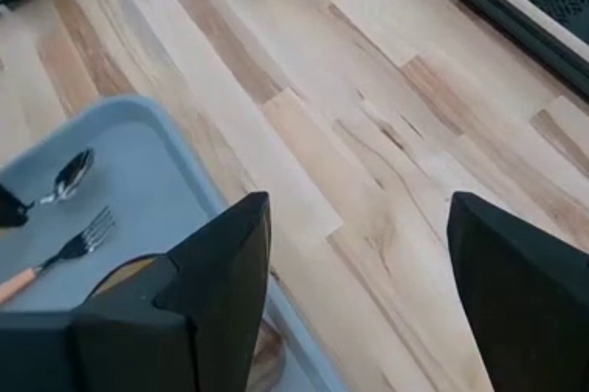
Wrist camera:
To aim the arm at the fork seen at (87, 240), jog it 225 millimetres left and 210 millimetres down.
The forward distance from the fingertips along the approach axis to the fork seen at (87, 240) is 311 millimetres.
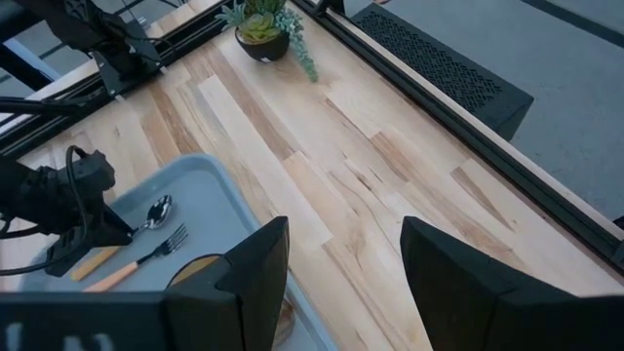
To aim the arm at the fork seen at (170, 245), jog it 230 millimetres left and 207 millimetres down.
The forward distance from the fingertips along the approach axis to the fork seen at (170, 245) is 311 millimetres.
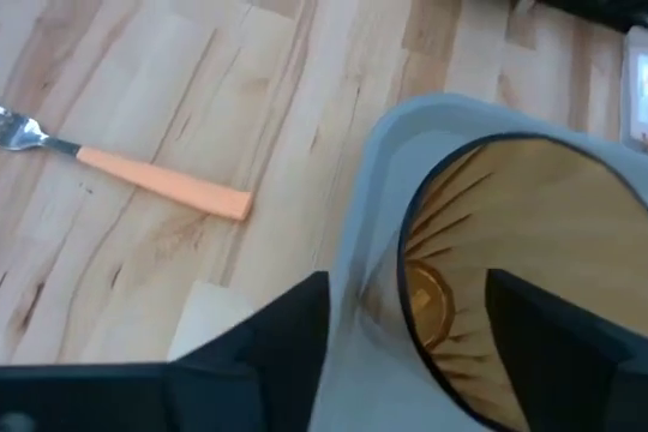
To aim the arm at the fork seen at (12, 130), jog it 241 millimetres left and 26 millimetres up.
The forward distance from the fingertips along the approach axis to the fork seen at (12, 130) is 153 millimetres.
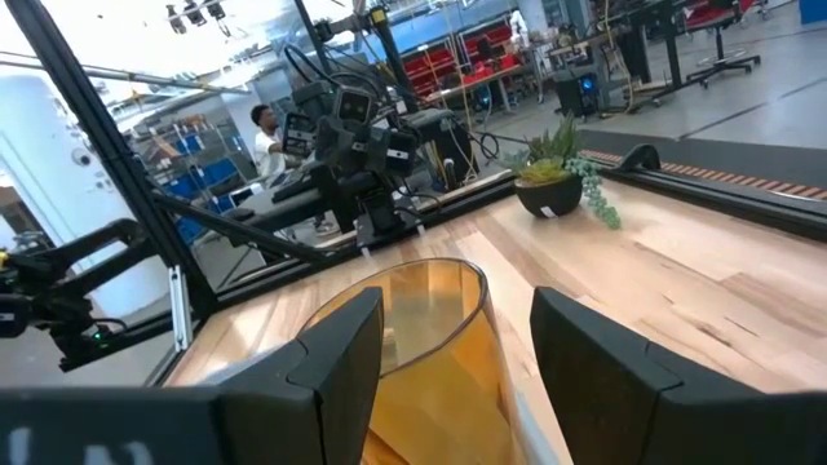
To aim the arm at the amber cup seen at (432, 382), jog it 6 millimetres left and 36 millimetres down.
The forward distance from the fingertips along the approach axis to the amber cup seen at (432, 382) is 13 millimetres.
